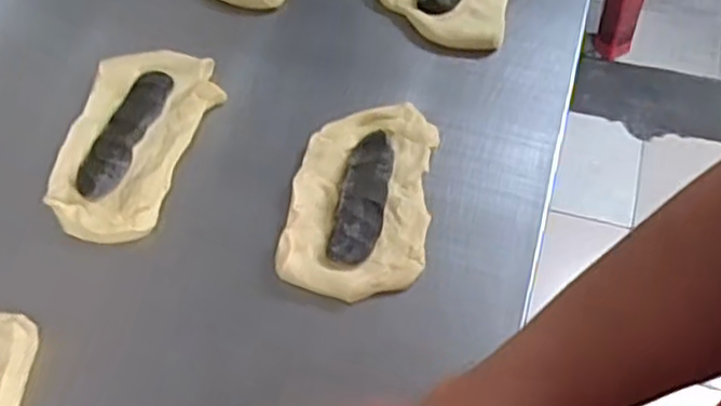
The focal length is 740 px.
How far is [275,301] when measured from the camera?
605 millimetres

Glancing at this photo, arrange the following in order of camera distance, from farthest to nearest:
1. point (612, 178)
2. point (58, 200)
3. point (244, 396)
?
point (612, 178), point (58, 200), point (244, 396)

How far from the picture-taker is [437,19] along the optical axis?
0.728m

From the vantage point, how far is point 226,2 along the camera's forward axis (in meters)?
0.768

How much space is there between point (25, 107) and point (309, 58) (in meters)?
0.280

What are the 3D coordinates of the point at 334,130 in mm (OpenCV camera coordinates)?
(-24, -66, 665)

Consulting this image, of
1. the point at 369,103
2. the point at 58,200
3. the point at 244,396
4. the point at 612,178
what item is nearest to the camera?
the point at 244,396

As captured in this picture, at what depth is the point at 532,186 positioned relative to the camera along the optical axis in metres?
0.650

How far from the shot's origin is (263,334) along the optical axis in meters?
0.593

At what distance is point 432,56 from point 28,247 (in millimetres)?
412

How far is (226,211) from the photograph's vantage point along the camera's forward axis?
656 mm

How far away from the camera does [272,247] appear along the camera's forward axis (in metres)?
0.626

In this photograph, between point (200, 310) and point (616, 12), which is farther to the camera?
point (616, 12)

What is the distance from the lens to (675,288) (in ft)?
1.235

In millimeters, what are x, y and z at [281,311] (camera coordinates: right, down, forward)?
(-65, 89, 602)

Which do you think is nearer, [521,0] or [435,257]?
[435,257]

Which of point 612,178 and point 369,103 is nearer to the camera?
point 369,103

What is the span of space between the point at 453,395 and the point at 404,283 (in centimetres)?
16.7

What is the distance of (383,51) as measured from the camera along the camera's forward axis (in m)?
0.725

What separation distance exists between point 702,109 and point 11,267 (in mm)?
1611

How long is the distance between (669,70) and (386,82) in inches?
55.95

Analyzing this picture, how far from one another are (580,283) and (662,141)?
4.595ft

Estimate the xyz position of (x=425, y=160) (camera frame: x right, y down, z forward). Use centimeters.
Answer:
(5.7, -3.7, 64.1)
